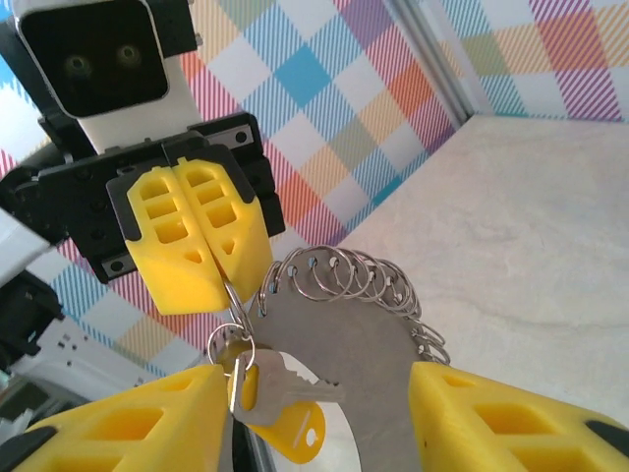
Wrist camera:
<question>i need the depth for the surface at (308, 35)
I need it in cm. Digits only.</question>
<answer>73.4</answer>
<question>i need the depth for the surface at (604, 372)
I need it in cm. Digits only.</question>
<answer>36.7</answer>
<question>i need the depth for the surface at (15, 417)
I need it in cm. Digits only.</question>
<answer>123.6</answer>
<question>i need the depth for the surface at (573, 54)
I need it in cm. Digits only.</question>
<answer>56.7</answer>
